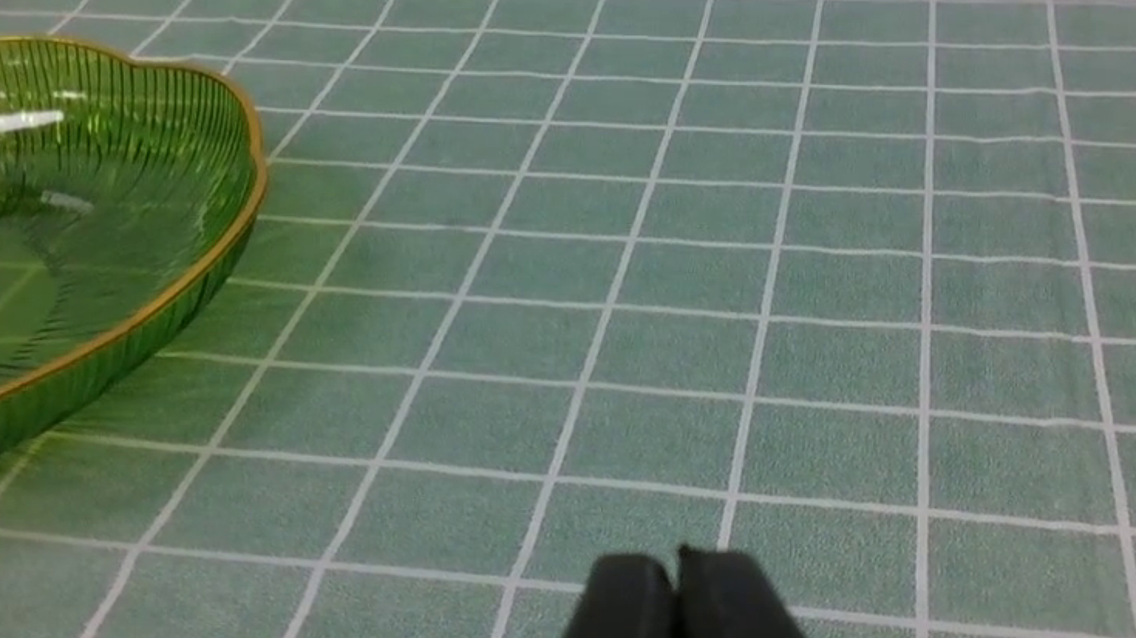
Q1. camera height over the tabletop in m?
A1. 0.243 meters.

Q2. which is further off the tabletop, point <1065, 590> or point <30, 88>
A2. Point <30, 88>.

